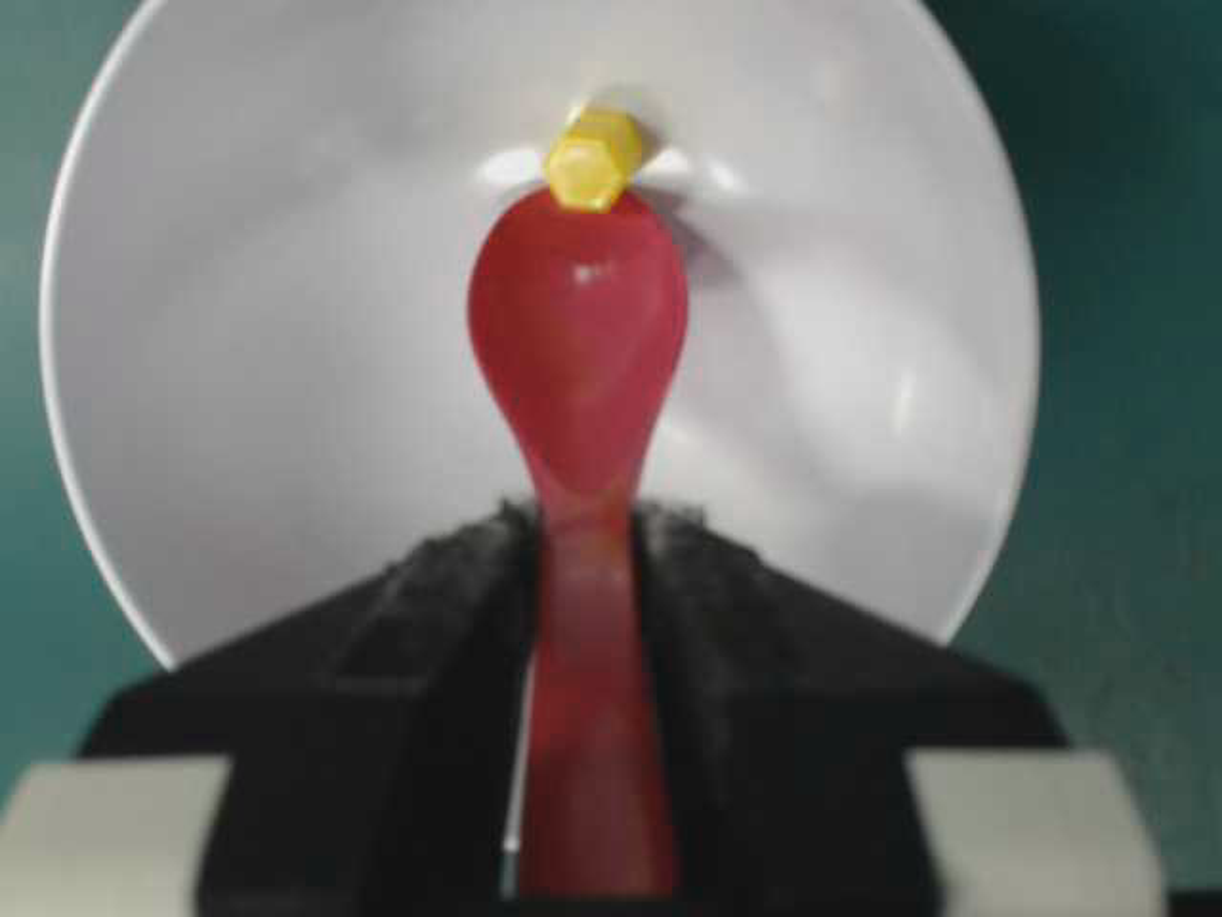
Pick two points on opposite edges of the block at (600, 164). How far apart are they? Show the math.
Actual size ≈ 1.3 cm
Edge pixels: (562, 136), (626, 184)
Size in pixels = √((626 − 562)² + (184 − 136)²) = 80 px
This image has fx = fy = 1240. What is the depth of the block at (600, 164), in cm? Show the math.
Depth = focal length × actual size / size in pixels = 1240 × 1.3 / 80 = 20.1 cm
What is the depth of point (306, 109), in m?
0.211
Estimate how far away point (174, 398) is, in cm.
21.4
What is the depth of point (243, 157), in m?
0.209
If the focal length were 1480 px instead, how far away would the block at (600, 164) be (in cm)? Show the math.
Depth = focal length × actual size / size in pixels = 1480 × 1.3 / 80 = 24.1 cm
